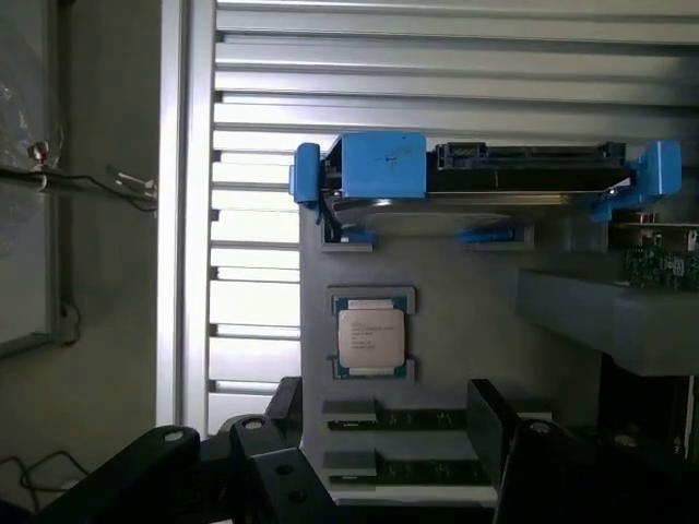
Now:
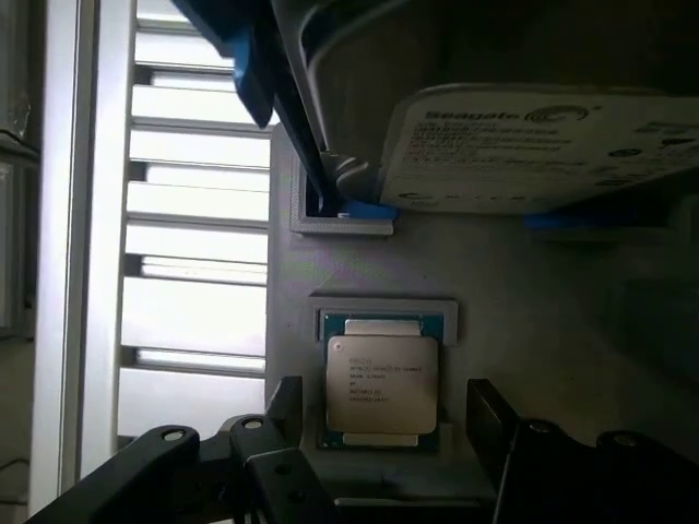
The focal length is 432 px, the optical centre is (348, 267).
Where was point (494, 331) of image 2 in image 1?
[438, 305]
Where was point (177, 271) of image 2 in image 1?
[243, 276]
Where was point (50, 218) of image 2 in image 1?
[164, 246]
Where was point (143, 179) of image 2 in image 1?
[220, 220]
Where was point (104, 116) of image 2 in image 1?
[195, 182]
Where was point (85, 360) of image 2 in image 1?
[187, 334]
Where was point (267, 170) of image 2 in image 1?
[297, 212]
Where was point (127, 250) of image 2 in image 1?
[211, 264]
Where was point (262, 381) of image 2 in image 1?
[298, 343]
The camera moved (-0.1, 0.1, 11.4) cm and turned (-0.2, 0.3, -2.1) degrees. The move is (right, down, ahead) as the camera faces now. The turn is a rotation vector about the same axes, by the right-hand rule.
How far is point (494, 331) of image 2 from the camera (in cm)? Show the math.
Same point in image 1: (438, 305)
Lens distortion: small
Without the rotation = (438, 305) rotated by (0.2, -0.3, 2.1) degrees = (434, 307)
Disparity in x = 434 - 494 = -60 px
Pixels from centre = 434 - 348 = 86 px
Depth = (focal length · move right - pixels from centre · move ahead) / disparity = (432 · (-0.1) - 86 · 11.4) / (-60) = (-43.2 - 980.4) / (-60) = -1023.6 / (-60) = 17.1 cm
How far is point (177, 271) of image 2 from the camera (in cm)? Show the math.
Same point in image 1: (243, 276)
Lens distortion: small
Without the rotation = (243, 276) rotated by (0.2, -0.3, 2.1) degrees = (240, 271)
Disparity in x = 240 - 177 = 63 px
Pixels from centre = 240 - 348 = -108 px
Depth = (focal length · move right - pixels from centre · move ahead) / disparity = (432 · (-0.1) - (-108) · 11.4) / 63 = (-43.2 - (-1231.2)) / 63 = 1188 / 63 = 18.9 cm
